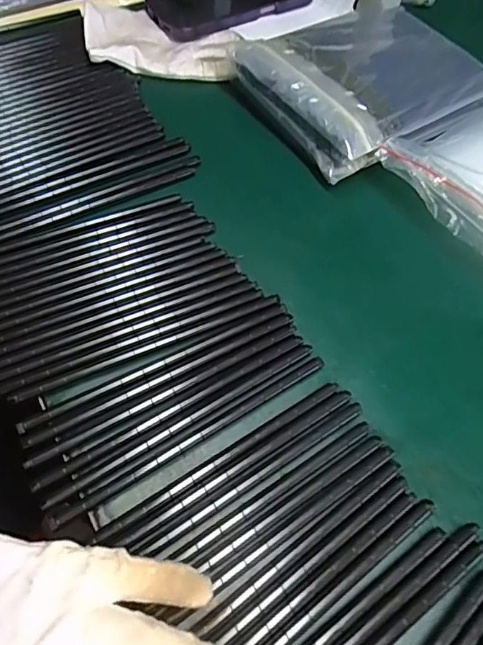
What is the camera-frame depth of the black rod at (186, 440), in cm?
28.3
